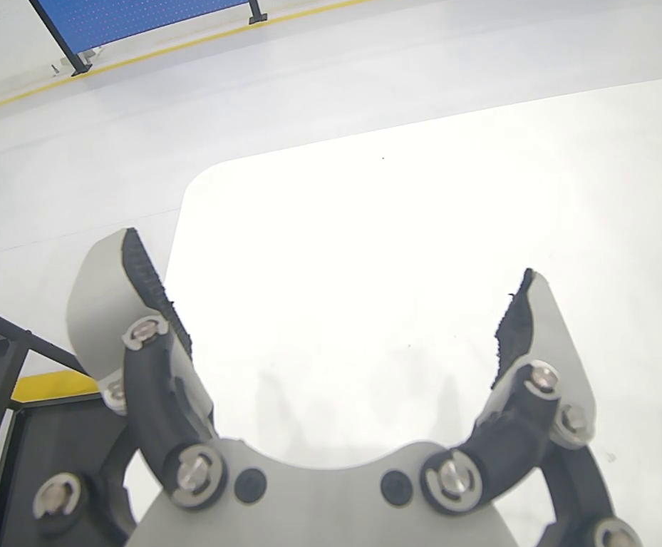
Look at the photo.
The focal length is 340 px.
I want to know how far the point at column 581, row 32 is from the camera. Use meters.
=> About 1.567 m from the camera.
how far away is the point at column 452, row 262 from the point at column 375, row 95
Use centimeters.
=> Approximately 149.0 cm.
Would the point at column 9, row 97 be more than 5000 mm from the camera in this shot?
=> no
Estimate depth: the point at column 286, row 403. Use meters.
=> Roughly 0.239 m from the viewpoint.
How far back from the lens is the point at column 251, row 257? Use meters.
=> 0.317 m or so.
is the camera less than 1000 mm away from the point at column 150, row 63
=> no
